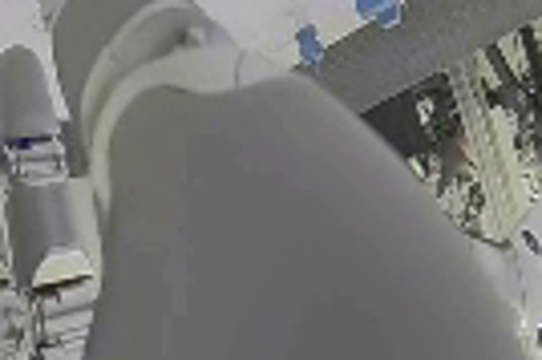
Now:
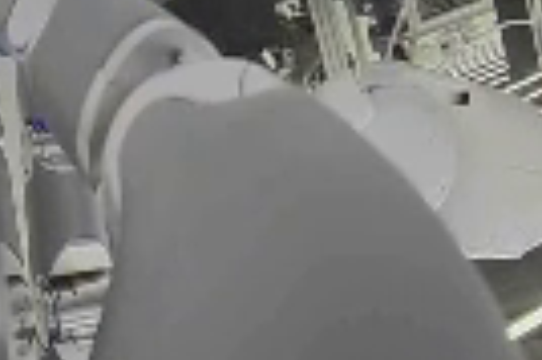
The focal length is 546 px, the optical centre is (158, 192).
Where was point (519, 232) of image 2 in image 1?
out of view
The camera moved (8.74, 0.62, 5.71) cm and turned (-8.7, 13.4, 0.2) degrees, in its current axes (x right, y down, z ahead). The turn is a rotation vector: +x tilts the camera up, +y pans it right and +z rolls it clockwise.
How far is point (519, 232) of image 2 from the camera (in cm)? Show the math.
In image 1: out of view, so can't triangulate
Estimated depth ≈ 35.6 cm
